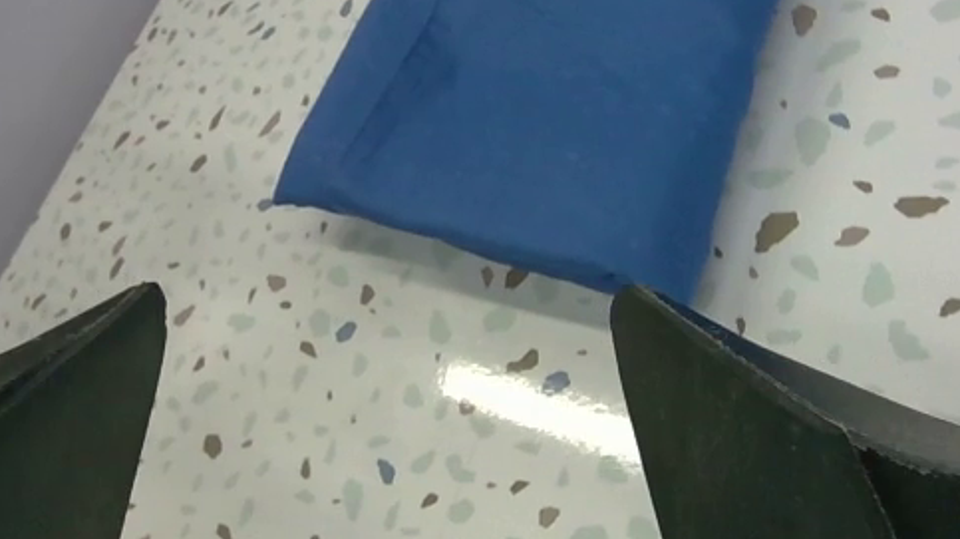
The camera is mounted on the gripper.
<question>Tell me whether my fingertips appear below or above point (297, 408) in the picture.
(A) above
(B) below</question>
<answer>(A) above</answer>
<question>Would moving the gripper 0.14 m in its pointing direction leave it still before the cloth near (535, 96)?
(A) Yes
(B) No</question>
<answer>(A) Yes</answer>
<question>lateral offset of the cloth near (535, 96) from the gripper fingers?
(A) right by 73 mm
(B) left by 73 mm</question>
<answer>(A) right by 73 mm</answer>
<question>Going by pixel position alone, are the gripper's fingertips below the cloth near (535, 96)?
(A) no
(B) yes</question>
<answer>(B) yes</answer>
